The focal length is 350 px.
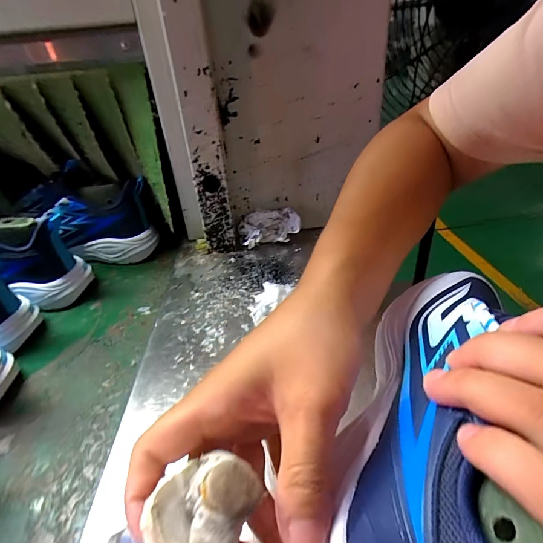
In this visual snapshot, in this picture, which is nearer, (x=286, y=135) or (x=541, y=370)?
(x=541, y=370)

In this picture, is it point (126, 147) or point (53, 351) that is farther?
point (126, 147)

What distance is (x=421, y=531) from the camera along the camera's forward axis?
11.7 centimetres

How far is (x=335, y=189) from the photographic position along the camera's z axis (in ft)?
1.582

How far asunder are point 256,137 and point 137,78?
14.7 cm

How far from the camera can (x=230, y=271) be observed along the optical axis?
1.428 feet

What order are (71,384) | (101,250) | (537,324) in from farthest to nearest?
1. (101,250)
2. (71,384)
3. (537,324)

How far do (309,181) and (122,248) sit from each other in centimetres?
28.5

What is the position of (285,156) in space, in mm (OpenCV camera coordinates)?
(18, -149, 452)

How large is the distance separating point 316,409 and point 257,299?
0.798 ft

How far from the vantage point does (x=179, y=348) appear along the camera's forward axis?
1.077 ft

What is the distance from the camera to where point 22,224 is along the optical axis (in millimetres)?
411

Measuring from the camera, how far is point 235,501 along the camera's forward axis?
0.127 meters

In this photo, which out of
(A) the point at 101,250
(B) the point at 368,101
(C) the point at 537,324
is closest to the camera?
(C) the point at 537,324

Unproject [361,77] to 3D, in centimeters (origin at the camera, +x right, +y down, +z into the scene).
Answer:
(10.6, -22.7, 41.0)

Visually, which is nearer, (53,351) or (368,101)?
(53,351)

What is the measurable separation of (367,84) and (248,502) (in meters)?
0.438

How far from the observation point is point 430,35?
2.733ft

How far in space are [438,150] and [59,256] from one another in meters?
0.431

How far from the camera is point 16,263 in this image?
414 mm

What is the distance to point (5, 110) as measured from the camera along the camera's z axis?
0.411 metres

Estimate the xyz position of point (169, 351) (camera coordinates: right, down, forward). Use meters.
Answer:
(-0.095, 0.074, 0.325)

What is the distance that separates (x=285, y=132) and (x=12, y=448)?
0.420 m
